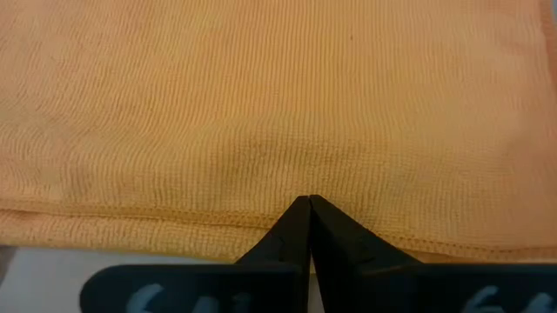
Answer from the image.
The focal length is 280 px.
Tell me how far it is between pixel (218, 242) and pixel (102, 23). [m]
0.120 m

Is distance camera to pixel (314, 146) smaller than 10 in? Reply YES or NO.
YES

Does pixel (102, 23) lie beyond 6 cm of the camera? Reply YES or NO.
YES

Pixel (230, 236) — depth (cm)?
10.6 cm

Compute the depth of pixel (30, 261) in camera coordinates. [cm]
10.6 cm

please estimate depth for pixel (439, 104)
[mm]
122 mm

